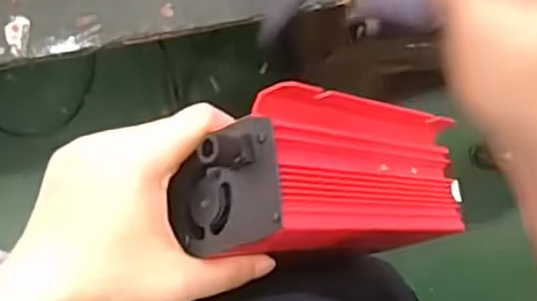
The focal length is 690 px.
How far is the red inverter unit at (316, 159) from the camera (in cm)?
38.1
